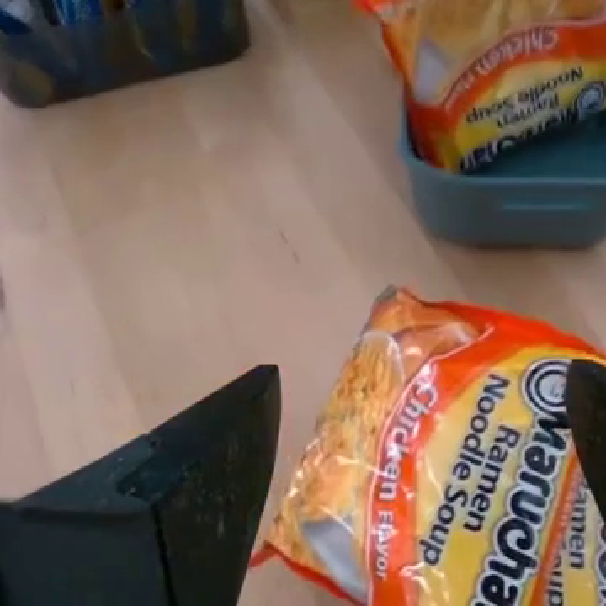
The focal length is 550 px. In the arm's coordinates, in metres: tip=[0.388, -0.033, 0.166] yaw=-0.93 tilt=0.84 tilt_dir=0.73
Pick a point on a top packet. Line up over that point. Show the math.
Top packet: pixel (487, 446)
Where the gripper would land: (425, 481)
Error right in the image ≈ 0.022 m
Error up in the image ≈ 0.011 m
Image right, in the arm's axes = (cos(yaw), sin(yaw)) = (cos(-0.93), sin(-0.93)) = (0.598, -0.802)
Image up, in the arm's axes = (-sin(yaw), cos(yaw)) = (0.802, 0.598)
Move = error right × image right + error up × image up = 0.022 × (0.598, -0.802) + 0.011 × (0.802, 0.598) = (0.022, -0.011) m
Target = tip + move = (0.388, -0.033) + (0.022, -0.011) = (0.410, -0.044) m
Length of the move = √(0.022² + (-0.011)²) = 0.025 m
Lined up already (within 0.02 m)? 0.025 ≥ 0.02, so no
